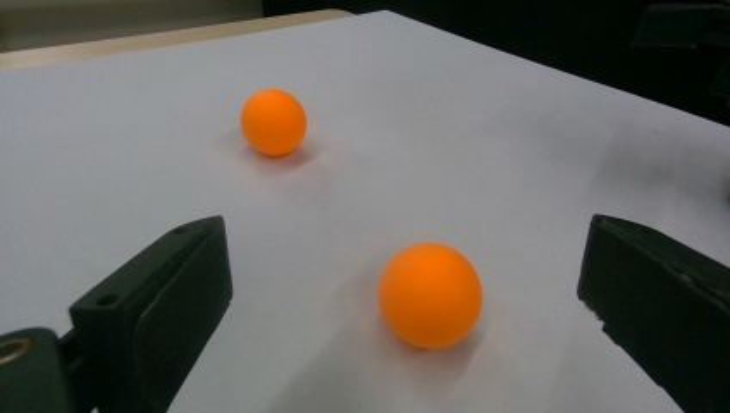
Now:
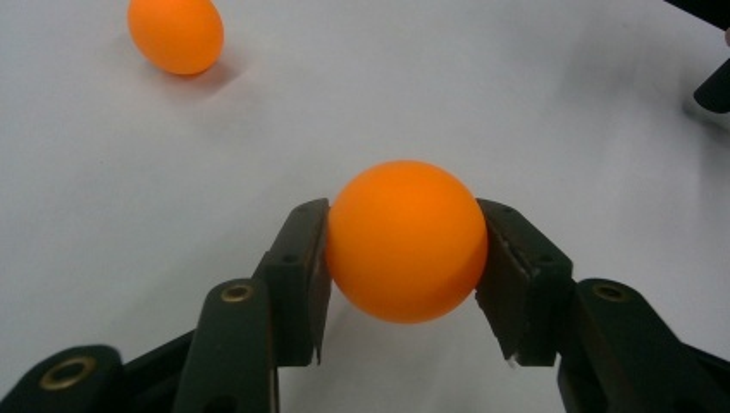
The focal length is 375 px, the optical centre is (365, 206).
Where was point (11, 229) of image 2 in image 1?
[135, 253]
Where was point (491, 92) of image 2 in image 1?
[528, 179]
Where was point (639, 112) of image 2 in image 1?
[680, 201]
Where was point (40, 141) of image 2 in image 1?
[165, 195]
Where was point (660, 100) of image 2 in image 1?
[701, 192]
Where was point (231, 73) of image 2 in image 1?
[308, 156]
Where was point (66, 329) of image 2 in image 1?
hidden
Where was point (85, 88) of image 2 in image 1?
[201, 162]
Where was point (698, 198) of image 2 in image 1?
out of view
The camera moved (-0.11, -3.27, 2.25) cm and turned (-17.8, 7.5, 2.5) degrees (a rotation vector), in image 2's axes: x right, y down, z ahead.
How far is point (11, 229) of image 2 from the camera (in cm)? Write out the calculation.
In image 1: (135, 253)
Lens distortion: small
Without the rotation = (135, 253) rotated by (17.8, -7.5, -2.5) degrees = (59, 146)
Parallax in y = 146 − 229 = -83 px
Pixels from centre = 146 − 206 = -60 px
Depth = (focal length × move down − pixels from centre × move ahead) / parallax = (375 × (-3.27) − (-60) × 2.25) / (-83) = (-1226.25 − (-135)) / (-83) = -1091.25 / (-83) = 13.1 cm
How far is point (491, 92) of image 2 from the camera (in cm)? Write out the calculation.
In image 1: (528, 179)
Lens distortion: small
Without the rotation = (528, 179) rotated by (17.8, -7.5, -2.5) degrees = (478, 53)
Parallax in y = 53 − 92 = -39 px
Pixels from centre = 53 − 206 = -153 px
Depth = (focal length × move down − pixels from centre × move ahead) / parallax = (375 × (-3.27) − (-153) × 2.25) / (-39) = (-1226.25 − (-344.25)) / (-39) = -882 / (-39) = 22.6 cm
